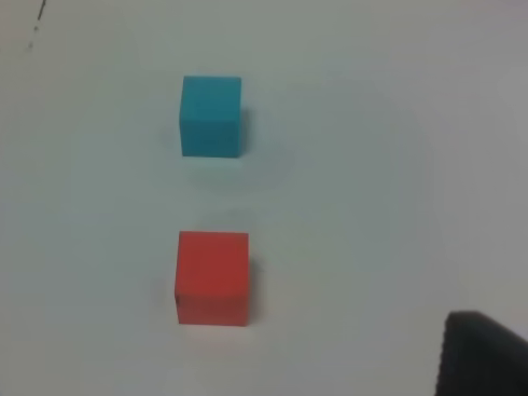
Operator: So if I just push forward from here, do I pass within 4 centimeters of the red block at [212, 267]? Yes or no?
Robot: No.
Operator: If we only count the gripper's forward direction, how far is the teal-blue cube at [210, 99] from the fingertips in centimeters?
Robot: 32.8 centimeters.
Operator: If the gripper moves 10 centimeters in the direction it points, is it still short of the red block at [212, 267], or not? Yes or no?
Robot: Yes.
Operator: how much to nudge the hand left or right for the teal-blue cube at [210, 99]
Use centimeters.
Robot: 1.7 centimeters right.
